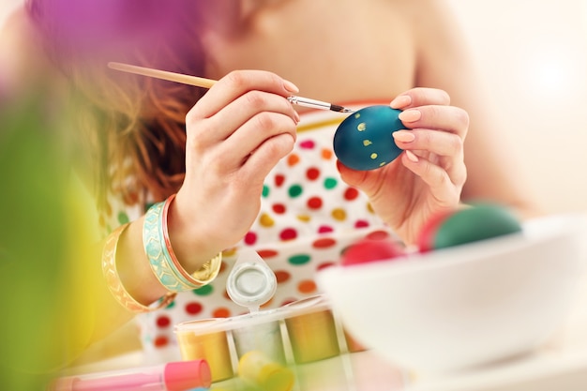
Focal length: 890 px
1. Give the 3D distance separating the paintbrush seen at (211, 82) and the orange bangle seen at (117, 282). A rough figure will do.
approx 0.16 metres
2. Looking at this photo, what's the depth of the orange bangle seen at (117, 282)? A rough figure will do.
The depth is 0.65 metres.
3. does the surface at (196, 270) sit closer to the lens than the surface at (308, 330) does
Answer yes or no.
No
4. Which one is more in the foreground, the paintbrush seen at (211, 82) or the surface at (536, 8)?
That's the paintbrush seen at (211, 82).
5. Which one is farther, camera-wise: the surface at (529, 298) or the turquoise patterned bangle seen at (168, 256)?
The turquoise patterned bangle seen at (168, 256) is the more distant one.
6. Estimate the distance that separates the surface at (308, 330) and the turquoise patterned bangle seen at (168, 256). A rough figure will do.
Estimated: 0.12 metres.
